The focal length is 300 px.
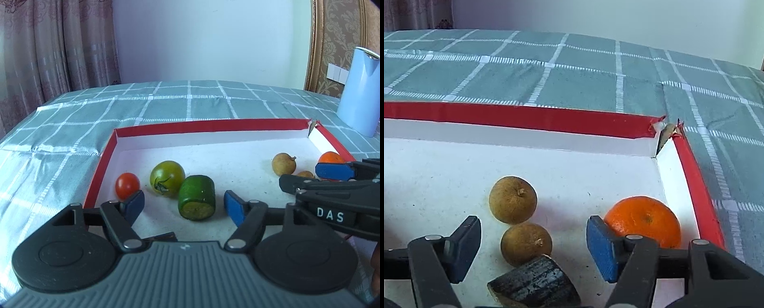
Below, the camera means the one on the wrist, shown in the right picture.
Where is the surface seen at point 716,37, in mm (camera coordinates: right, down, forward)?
(478, -374, 873)

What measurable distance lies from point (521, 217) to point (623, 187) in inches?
3.21

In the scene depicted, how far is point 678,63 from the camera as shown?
0.467 m

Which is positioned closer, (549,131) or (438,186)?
(438,186)

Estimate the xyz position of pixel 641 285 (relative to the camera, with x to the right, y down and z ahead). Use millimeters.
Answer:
(18, 32, 69)

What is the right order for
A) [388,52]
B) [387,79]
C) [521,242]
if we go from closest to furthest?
[521,242]
[387,79]
[388,52]

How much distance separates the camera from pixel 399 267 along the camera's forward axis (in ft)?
0.245

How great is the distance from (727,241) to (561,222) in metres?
0.117

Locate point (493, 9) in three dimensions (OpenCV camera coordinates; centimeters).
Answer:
(-31.0, -58.6, 110.1)

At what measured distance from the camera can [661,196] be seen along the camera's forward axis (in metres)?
0.214

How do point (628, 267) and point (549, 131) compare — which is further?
point (549, 131)

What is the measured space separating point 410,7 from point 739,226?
1272 mm

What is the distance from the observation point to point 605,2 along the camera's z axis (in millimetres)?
949

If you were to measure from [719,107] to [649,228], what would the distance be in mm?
263

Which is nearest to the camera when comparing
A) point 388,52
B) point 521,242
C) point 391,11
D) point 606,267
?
point 606,267

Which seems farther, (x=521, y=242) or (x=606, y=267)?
(x=521, y=242)

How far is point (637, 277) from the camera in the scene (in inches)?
2.90

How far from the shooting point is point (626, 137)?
24.0cm

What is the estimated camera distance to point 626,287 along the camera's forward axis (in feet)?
0.226

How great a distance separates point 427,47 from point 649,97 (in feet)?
1.178

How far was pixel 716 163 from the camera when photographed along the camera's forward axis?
0.843 feet

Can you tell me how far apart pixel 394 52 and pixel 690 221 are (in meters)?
0.468

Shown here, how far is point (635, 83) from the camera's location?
0.375 meters
